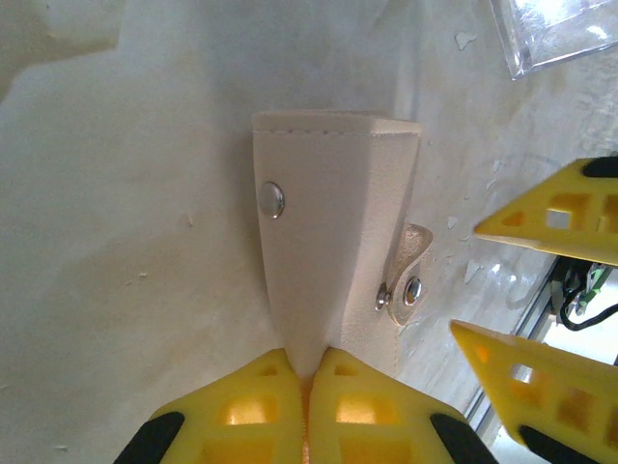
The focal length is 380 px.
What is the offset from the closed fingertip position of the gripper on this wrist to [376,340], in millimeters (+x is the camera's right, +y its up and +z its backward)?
(23, 0, -29)

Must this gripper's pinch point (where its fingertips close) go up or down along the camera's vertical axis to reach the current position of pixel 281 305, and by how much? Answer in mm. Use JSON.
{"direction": "up", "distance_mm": 18}

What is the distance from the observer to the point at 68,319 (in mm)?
79

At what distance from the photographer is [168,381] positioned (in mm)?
98

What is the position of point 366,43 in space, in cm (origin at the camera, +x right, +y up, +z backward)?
(2.0, 6.0, -11.8)

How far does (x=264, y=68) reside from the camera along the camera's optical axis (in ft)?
0.317

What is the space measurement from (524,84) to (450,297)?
0.396ft

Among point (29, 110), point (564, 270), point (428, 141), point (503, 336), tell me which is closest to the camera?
point (29, 110)

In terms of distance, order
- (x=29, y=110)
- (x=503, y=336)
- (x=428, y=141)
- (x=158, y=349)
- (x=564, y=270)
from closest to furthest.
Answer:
(x=29, y=110) → (x=158, y=349) → (x=503, y=336) → (x=428, y=141) → (x=564, y=270)

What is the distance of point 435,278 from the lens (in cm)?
18.2

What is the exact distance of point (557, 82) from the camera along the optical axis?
232mm

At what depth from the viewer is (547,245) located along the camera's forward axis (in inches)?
4.45

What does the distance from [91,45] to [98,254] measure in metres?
0.041

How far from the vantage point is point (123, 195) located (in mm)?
81

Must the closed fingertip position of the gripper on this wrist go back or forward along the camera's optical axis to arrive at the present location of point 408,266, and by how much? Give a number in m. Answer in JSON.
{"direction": "forward", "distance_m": 0.029}

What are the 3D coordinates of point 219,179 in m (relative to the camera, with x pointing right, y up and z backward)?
(-0.021, 0.014, -0.095)

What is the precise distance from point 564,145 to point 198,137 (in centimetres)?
27.8

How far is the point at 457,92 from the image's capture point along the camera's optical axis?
6.25 inches

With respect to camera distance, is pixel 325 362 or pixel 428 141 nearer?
pixel 325 362

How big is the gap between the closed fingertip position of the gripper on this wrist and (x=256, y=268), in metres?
0.032

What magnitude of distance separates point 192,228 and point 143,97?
0.103 ft

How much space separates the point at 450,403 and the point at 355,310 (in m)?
0.170

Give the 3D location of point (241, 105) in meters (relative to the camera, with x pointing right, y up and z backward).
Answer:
(-0.015, 0.032, -0.095)

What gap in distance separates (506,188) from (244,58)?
0.180 m

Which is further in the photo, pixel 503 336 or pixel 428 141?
pixel 428 141

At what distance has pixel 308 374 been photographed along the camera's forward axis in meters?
0.079
